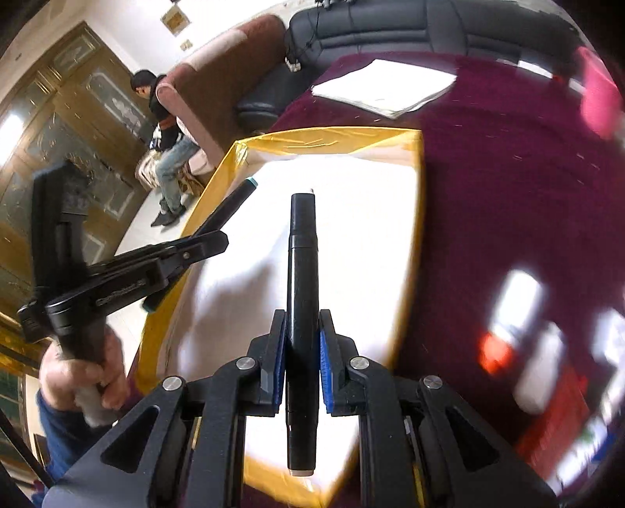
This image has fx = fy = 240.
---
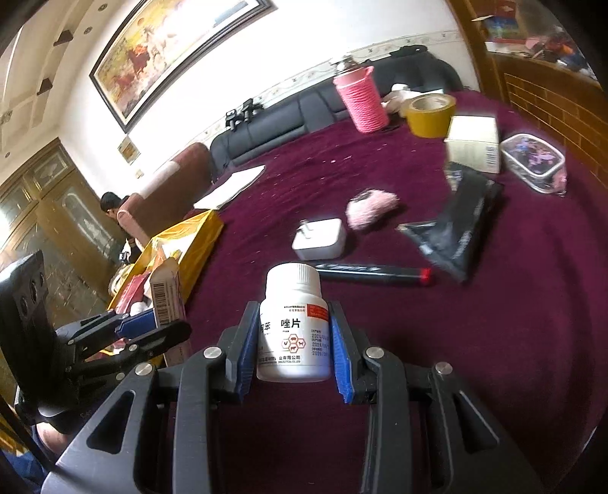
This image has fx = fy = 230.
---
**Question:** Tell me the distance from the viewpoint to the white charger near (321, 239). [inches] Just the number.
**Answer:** 9.2

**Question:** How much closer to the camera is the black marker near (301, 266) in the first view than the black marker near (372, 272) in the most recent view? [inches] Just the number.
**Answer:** 3.0

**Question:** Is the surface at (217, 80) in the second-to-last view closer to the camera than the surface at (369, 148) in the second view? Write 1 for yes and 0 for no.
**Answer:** 0

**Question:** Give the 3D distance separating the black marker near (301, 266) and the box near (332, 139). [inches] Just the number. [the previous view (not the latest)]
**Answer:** 7.2

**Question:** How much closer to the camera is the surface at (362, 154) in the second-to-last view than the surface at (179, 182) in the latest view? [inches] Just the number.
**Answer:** 49.6

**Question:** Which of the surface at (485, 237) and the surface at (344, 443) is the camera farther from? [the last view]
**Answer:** surface at (485, 237)

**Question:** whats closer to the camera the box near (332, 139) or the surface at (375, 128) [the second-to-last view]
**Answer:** surface at (375, 128)

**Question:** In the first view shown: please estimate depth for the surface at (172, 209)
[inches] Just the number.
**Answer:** 64.4

